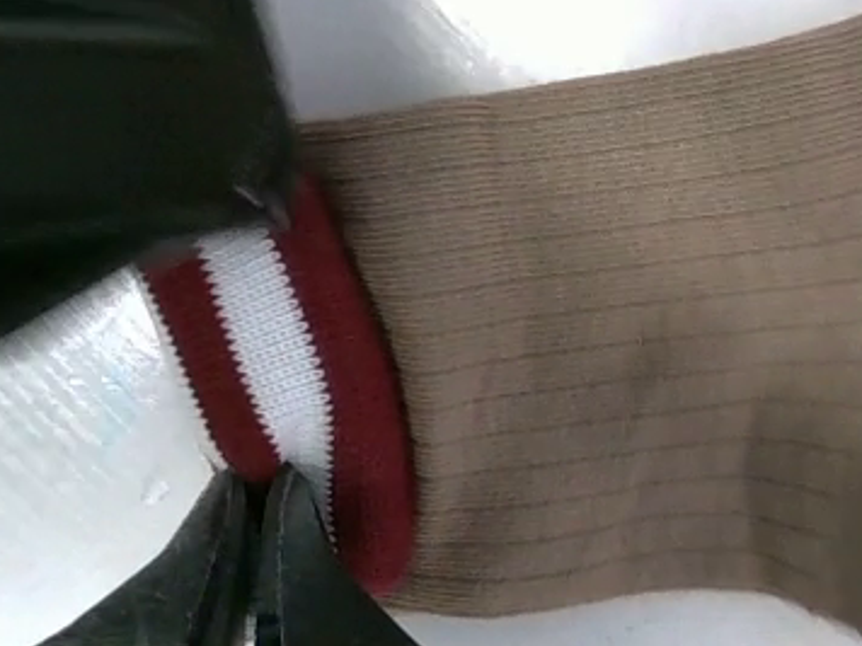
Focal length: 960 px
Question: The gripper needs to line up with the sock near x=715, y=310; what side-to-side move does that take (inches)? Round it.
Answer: For the sock near x=715, y=310: 3 inches to the right.

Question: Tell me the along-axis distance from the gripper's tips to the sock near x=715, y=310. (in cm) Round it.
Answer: Close to 2 centimeters.

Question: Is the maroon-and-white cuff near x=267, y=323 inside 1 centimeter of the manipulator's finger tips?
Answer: no

